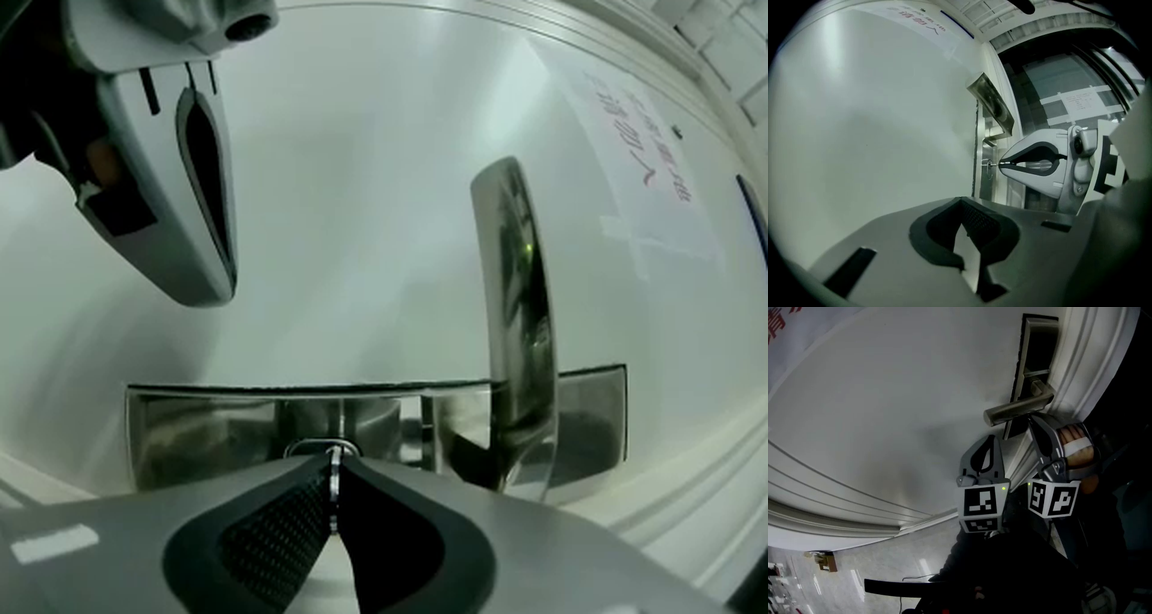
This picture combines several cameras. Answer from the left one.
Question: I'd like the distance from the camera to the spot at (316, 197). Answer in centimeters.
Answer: about 16.3 centimeters

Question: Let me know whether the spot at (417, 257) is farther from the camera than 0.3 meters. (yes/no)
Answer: no

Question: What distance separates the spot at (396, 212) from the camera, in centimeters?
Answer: about 16.7 centimeters

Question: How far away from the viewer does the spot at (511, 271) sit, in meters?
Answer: about 0.092 meters

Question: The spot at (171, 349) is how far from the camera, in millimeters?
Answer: about 133 millimeters

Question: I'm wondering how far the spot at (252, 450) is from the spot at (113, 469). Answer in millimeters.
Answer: about 114 millimeters

